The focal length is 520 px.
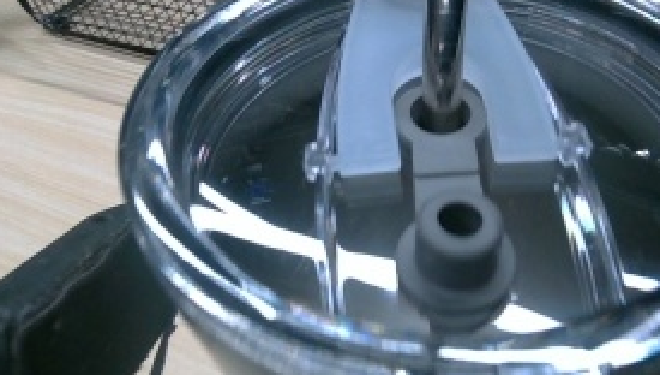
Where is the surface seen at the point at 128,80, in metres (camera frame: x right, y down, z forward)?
(-0.142, -0.076, 0.382)

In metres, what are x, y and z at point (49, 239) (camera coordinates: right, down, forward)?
(-0.146, 0.027, 0.287)

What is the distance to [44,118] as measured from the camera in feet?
1.194

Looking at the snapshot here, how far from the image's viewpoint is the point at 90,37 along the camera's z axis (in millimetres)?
420

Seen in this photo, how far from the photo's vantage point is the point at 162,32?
0.420 metres

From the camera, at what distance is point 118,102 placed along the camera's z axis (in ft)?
1.198

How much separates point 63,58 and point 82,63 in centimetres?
2.1

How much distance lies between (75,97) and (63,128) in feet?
0.114

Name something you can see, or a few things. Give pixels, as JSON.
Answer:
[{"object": "tumbler", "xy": [445, 251]}]

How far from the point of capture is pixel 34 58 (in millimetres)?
421

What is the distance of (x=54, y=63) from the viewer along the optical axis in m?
0.412

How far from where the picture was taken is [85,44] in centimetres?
42.7

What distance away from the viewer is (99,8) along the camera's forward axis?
18.24 inches
